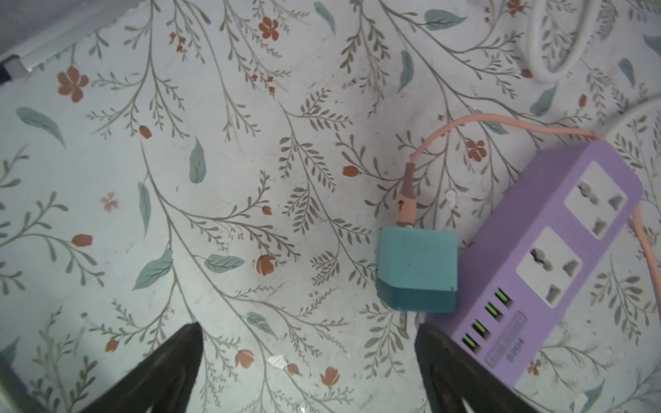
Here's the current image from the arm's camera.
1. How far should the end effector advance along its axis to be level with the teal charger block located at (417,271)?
about 1.5 inches
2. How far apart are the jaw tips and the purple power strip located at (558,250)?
about 5.7 inches
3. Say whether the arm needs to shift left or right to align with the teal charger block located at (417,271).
right
